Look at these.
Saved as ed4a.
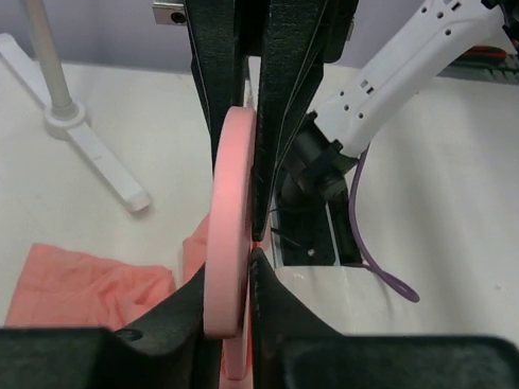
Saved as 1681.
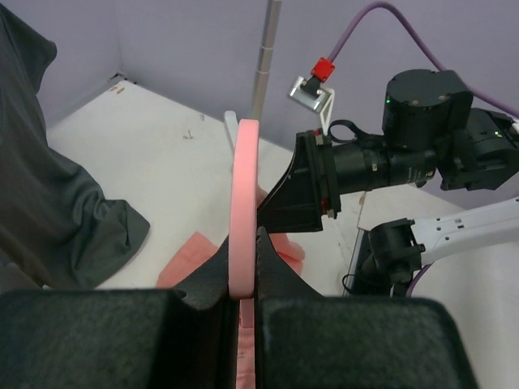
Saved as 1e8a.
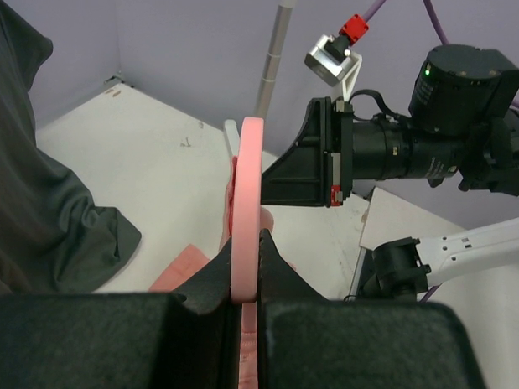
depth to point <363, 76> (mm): 645
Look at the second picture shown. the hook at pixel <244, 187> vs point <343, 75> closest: hook at pixel <244, 187>
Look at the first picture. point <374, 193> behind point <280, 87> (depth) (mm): 509
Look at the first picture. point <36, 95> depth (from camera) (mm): 591
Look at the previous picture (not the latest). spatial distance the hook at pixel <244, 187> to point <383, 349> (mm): 54
